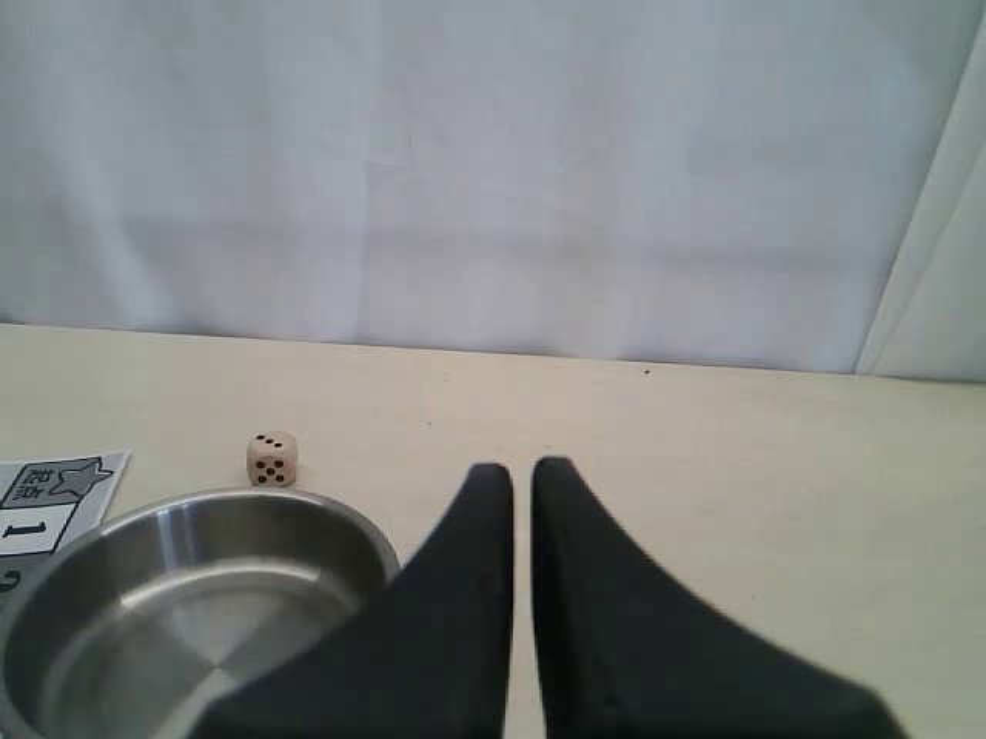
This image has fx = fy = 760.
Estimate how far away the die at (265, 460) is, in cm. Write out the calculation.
Actual span ≈ 3.1 cm
Edge pixels: (247, 460), (296, 460)
Apparent span = 296 − 247 = 49 px
Distance = focal length × actual span ÷ apparent span = 760 × 3.1 ÷ 49 = 48.1 cm
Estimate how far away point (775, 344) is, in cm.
70.1
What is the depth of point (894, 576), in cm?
45.5
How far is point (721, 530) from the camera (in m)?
0.487
